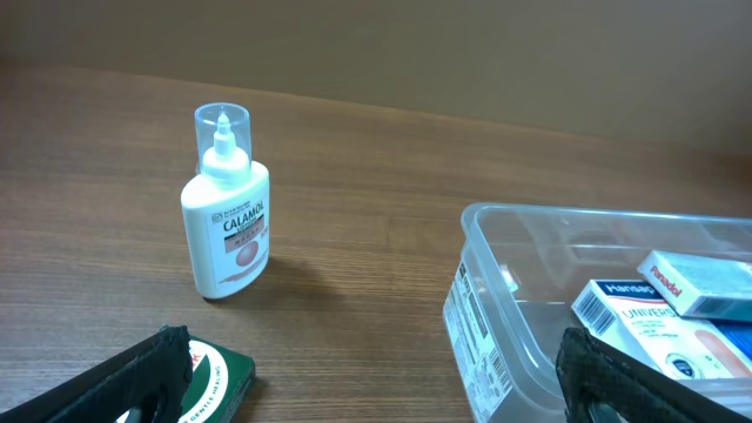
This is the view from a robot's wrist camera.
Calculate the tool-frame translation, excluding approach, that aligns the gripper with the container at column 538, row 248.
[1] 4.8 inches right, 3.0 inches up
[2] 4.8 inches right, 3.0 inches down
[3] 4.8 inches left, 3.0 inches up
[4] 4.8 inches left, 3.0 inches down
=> [2]
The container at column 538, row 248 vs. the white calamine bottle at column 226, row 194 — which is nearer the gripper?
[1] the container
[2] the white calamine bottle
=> [2]
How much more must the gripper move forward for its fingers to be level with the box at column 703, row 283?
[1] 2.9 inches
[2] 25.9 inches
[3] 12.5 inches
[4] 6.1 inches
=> [4]
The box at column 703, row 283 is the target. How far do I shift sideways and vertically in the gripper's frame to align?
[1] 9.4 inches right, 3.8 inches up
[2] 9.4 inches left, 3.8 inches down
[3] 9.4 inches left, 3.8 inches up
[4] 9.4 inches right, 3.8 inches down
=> [4]
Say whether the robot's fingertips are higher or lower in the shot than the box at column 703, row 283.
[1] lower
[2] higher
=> [1]
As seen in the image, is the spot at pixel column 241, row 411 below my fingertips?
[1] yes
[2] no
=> [1]
